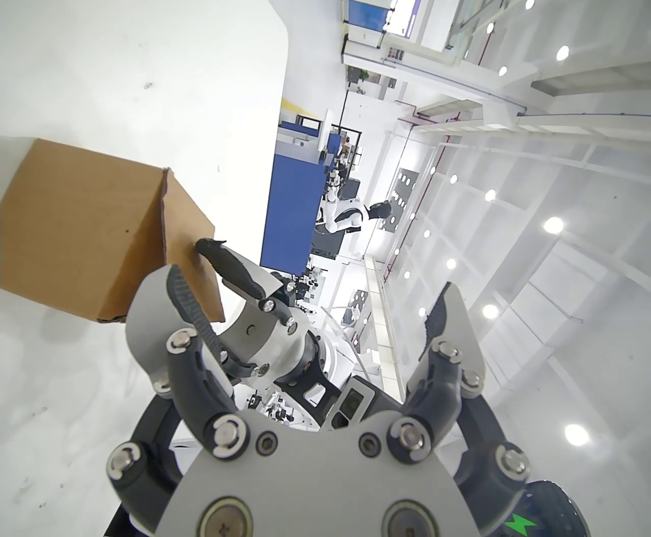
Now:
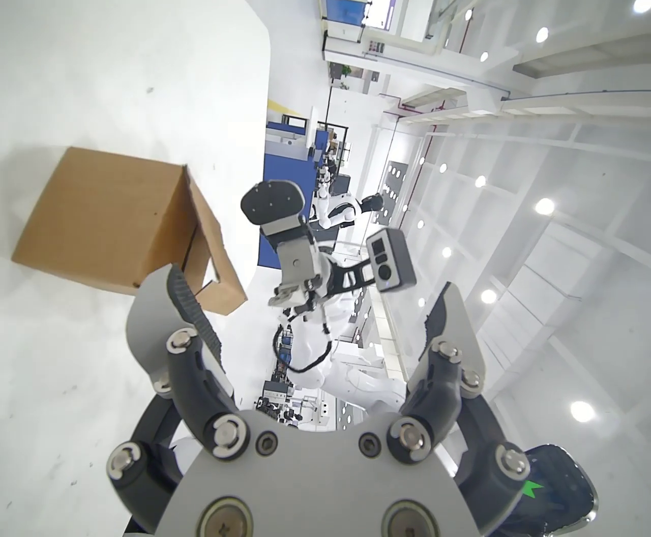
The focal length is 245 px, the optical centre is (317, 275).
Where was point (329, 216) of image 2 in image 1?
[336, 221]
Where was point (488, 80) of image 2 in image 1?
[505, 95]
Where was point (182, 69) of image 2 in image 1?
[187, 64]
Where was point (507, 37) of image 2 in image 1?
[527, 53]
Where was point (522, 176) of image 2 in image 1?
[532, 193]
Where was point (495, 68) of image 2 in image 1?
[513, 83]
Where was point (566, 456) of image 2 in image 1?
[561, 492]
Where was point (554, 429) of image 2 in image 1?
[547, 452]
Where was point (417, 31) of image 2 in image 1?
[437, 41]
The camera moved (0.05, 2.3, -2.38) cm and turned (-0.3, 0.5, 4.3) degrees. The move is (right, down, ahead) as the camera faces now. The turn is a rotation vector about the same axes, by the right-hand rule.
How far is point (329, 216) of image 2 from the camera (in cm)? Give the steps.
Match in image 1: (336, 221)
Lens distortion: small
With the camera's turn undone = (336, 221) rotated by (0.3, -0.5, -4.3) degrees = (330, 218)
Disparity in y = 218 - 216 = 2 px, too small to triangulate
Depth ≈ 252.0 cm
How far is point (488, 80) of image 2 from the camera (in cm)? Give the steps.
Match in image 1: (505, 95)
Lens distortion: too large to triangulate
Depth ≈ 608.9 cm
